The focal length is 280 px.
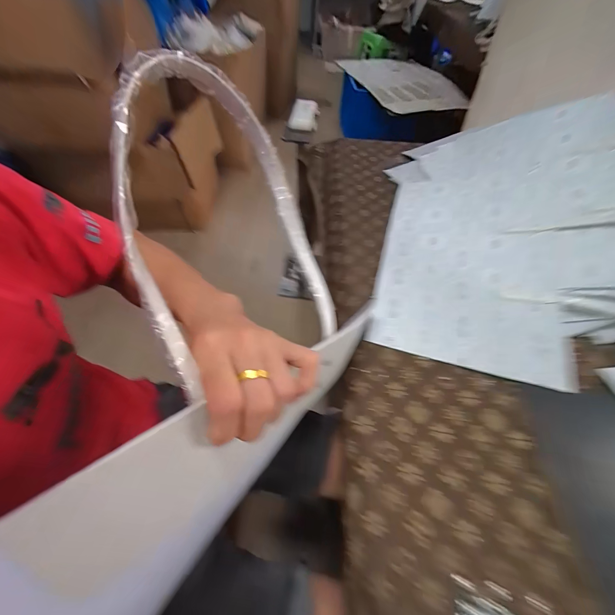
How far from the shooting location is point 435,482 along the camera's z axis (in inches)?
12.16

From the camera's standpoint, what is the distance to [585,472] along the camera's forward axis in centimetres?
31.9

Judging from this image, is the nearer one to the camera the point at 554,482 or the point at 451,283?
the point at 554,482

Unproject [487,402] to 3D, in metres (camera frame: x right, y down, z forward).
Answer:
(0.231, 0.122, 0.364)

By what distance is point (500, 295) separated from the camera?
0.45 metres

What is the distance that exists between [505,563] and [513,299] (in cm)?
33.6

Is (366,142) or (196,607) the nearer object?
(196,607)

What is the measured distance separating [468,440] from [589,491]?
0.418ft

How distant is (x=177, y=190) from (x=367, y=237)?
1.30 m

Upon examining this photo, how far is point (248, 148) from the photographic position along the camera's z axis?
5.301 ft

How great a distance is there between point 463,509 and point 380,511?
8.8 centimetres

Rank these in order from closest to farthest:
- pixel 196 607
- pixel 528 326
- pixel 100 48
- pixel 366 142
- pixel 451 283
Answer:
pixel 196 607 → pixel 528 326 → pixel 451 283 → pixel 366 142 → pixel 100 48

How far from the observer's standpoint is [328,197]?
665 mm

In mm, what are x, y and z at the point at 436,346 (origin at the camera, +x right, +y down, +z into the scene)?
(184, 56, 406)

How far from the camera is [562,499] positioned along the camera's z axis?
0.998ft

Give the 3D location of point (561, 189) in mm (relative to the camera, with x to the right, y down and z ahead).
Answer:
(440, -204, 493)

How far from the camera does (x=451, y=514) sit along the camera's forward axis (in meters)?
0.29

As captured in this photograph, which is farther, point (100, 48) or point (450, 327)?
point (100, 48)

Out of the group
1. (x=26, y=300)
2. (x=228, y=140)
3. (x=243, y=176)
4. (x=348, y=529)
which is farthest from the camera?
(x=243, y=176)

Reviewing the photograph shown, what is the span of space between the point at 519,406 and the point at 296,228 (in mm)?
354

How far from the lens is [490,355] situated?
1.303 feet

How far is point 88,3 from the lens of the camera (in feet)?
2.77

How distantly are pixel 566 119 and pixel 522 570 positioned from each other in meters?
0.73
